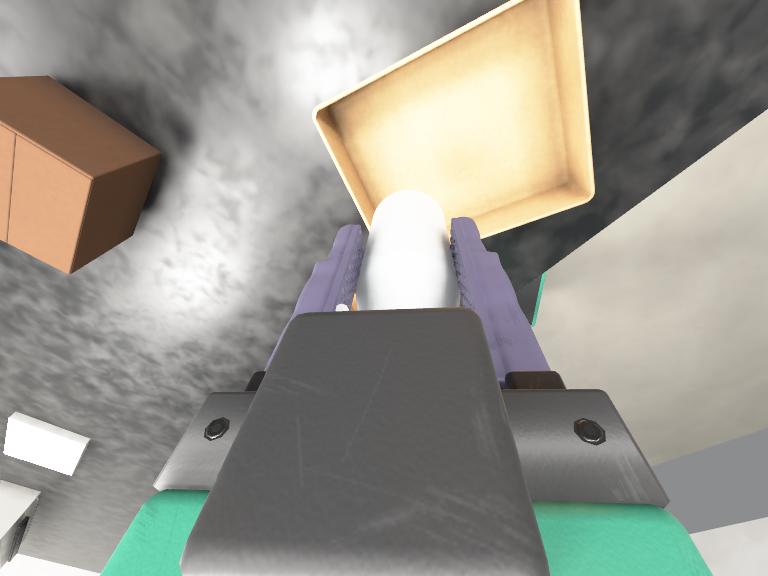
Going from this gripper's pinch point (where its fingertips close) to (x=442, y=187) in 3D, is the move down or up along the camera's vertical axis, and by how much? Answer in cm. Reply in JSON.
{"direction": "up", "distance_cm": 8.9}

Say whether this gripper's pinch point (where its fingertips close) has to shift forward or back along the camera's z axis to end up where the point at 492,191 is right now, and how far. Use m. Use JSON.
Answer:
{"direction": "forward", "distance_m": 0.200}

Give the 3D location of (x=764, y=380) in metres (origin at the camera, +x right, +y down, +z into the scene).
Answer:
(1.973, 0.480, 1.655)

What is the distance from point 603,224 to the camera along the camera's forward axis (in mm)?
385

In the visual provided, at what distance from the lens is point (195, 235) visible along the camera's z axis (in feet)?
1.414

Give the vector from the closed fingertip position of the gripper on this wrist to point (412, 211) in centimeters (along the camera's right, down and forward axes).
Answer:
(0.4, -1.4, 0.4)

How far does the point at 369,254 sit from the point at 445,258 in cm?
3.5

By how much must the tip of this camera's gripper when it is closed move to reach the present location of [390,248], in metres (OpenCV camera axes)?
(-0.009, 0.010, -0.027)

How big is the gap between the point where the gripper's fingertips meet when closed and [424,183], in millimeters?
223

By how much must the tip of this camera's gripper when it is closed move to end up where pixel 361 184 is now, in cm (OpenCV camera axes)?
(-3.7, -9.0, 19.5)

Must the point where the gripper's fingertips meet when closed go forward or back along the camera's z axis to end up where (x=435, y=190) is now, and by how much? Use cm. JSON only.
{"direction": "forward", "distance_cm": 20.4}

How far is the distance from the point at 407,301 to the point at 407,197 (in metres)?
0.093

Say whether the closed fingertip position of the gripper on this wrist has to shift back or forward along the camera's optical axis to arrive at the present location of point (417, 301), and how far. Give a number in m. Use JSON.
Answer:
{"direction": "back", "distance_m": 0.050}

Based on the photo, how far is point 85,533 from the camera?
1206 millimetres

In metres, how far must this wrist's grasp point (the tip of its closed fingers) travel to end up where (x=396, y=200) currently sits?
0.033

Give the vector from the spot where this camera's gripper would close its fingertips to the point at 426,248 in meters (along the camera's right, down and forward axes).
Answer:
(0.007, 0.010, -0.028)

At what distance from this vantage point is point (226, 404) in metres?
0.066

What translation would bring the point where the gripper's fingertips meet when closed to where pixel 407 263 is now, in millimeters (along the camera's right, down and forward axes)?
(-2, 17, -38)

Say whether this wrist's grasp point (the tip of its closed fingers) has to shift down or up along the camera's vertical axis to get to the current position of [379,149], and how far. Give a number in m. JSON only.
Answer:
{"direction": "up", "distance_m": 0.124}

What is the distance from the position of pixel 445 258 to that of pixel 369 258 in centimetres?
3.4
